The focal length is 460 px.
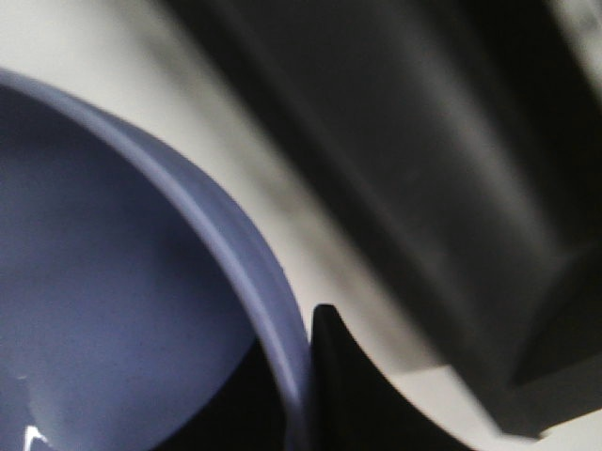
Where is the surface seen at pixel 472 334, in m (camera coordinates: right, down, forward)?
(0.097, 0.069, 0.267)

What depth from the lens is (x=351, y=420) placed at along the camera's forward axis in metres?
0.07

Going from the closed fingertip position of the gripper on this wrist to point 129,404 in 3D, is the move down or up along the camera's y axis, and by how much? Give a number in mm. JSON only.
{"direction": "down", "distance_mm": 26}

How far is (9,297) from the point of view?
15.4cm

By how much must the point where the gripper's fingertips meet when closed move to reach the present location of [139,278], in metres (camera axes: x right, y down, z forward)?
(-0.053, -0.012, 0.029)

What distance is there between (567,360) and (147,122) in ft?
0.95

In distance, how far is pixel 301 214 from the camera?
322mm

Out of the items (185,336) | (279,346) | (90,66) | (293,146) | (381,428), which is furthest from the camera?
(90,66)

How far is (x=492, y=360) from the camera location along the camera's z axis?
0.27 m

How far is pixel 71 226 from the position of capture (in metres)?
0.15

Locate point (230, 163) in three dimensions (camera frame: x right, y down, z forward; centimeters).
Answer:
(-5.0, -3.5, 31.1)

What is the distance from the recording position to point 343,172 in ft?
0.76

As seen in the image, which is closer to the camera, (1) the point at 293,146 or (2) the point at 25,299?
(2) the point at 25,299

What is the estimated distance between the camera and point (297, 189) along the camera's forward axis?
31.5 cm

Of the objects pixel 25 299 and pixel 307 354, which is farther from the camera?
pixel 25 299

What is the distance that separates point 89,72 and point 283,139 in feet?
0.49

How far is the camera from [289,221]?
0.33 meters

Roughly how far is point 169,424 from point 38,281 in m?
0.06

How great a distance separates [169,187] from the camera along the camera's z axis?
8.6 centimetres

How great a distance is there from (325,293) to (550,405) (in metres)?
0.16

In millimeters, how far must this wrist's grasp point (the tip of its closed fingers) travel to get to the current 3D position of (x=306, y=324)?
243

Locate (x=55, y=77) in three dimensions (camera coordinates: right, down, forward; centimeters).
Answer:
(-16.0, -8.9, 29.8)

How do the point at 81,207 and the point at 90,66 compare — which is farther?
the point at 90,66

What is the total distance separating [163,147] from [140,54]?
211 mm

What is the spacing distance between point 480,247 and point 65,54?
0.28 m

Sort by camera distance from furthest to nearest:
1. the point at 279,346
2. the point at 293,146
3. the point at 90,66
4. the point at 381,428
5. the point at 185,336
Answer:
the point at 90,66, the point at 293,146, the point at 185,336, the point at 279,346, the point at 381,428

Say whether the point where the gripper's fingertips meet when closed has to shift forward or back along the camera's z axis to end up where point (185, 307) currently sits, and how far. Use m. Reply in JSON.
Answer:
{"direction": "forward", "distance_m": 0.023}
